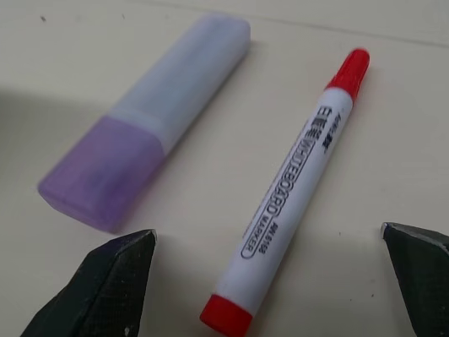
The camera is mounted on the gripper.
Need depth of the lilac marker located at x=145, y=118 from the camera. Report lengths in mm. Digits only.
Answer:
118
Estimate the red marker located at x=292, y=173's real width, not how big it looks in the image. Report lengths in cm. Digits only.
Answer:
1.4
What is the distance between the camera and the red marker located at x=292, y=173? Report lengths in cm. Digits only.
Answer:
11.2
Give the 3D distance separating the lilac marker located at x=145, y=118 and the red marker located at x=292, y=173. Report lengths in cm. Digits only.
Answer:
5.5
